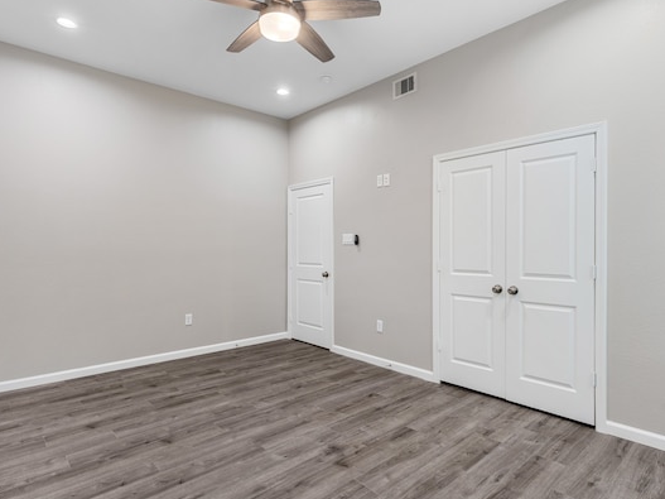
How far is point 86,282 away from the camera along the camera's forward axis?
3938 millimetres

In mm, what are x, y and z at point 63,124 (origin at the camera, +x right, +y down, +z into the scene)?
(-2666, -1239, 3822)

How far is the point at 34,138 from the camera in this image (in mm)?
3664

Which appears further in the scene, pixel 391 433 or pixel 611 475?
pixel 391 433

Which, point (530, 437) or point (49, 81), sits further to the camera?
point (49, 81)

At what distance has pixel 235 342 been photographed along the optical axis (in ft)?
16.4

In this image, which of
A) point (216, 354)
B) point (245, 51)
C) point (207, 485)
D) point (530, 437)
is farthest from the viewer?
point (216, 354)

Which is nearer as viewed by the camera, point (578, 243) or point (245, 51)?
point (578, 243)

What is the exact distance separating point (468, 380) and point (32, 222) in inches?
172

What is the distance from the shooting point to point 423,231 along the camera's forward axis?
3.85 metres

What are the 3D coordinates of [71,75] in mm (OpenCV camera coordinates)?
(-2613, -1743, 3858)

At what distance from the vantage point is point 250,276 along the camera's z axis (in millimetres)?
5207

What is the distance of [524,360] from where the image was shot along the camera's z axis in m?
3.11

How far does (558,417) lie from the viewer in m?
2.90

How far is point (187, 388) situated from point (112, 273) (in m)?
1.53

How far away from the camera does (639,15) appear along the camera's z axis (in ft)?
8.34

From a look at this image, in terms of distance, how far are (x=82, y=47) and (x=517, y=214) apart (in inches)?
165

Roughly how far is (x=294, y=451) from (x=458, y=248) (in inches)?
87.8

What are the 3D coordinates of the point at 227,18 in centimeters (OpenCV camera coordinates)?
(-85, -188, 312)

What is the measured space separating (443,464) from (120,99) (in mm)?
4564

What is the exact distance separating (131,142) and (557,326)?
452 centimetres

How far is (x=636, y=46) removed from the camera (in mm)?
2557

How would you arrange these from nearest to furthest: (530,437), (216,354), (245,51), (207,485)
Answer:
1. (207,485)
2. (530,437)
3. (245,51)
4. (216,354)
